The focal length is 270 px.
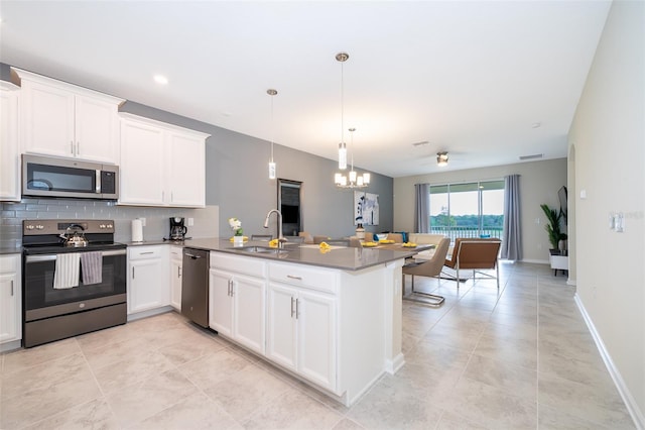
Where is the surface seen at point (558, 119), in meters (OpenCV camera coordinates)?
(3.62, -1.46, 4.12)

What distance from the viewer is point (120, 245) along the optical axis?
113 inches

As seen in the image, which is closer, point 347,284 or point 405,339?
point 347,284

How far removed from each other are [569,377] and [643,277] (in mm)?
956

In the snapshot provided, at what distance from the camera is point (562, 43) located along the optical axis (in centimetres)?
237

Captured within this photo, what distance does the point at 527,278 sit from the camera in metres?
5.30

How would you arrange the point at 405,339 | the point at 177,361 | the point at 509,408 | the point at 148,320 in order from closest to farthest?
1. the point at 509,408
2. the point at 177,361
3. the point at 405,339
4. the point at 148,320

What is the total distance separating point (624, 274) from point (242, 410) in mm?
2629

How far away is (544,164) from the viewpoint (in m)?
7.04

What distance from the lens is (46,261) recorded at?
2426mm

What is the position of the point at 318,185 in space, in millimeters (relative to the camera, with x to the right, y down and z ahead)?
(-84, -706, 6391)

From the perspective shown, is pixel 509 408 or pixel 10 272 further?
pixel 10 272

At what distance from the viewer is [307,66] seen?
2688 millimetres

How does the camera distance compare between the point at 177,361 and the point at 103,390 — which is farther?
the point at 177,361

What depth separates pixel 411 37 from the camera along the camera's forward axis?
2266 millimetres

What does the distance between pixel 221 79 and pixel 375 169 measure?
588cm

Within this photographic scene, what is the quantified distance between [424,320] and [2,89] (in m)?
4.69

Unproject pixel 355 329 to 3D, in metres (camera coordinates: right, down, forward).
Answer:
(0.21, 0.73, 1.73)

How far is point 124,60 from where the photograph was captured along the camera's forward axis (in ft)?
8.48

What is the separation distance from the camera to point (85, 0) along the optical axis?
6.23ft

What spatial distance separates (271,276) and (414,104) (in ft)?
9.69

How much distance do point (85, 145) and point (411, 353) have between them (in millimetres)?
3850

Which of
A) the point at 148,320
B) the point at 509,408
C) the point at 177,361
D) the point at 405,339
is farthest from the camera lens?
the point at 148,320
